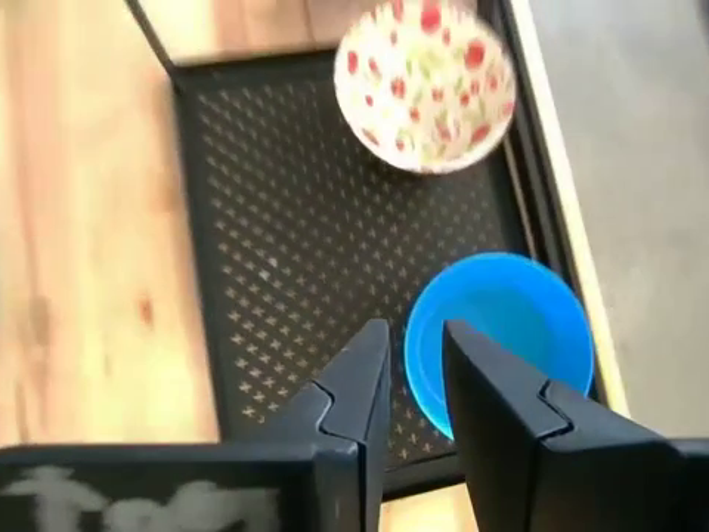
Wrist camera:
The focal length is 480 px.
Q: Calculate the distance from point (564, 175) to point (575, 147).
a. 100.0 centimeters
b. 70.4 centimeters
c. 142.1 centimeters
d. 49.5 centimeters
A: a
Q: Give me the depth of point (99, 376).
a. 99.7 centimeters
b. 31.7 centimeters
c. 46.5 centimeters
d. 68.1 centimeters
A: b
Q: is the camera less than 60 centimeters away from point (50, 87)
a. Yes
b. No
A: a
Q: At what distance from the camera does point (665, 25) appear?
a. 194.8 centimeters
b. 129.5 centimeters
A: b
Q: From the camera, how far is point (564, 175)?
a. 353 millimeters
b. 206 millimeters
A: a
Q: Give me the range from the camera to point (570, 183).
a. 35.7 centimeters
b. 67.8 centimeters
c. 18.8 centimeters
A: a
